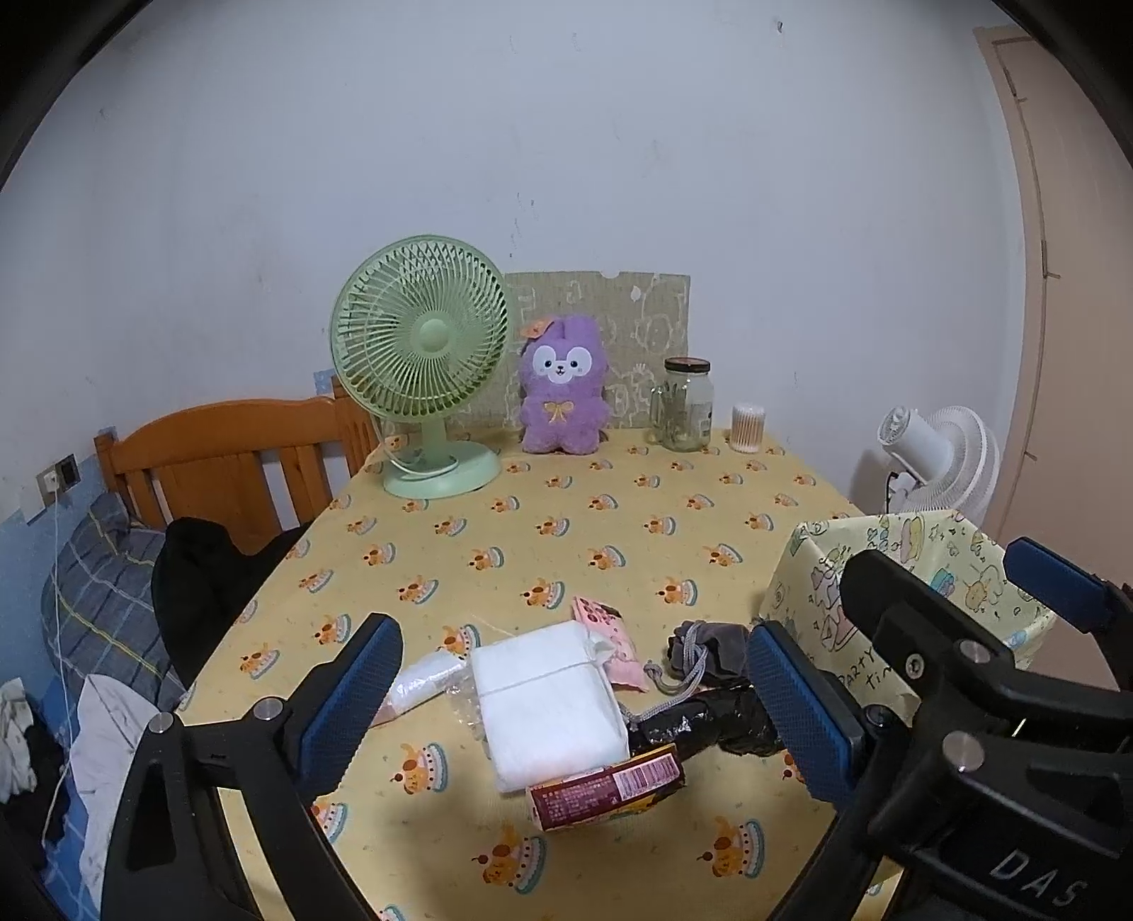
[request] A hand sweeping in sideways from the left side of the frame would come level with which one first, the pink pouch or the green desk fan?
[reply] The green desk fan
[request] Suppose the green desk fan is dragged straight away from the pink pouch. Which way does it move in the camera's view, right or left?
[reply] Left
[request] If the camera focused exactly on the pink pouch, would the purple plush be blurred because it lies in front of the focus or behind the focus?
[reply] Behind the focus
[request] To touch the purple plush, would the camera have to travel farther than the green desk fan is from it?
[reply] Yes
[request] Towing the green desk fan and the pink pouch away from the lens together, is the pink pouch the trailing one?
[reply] Yes
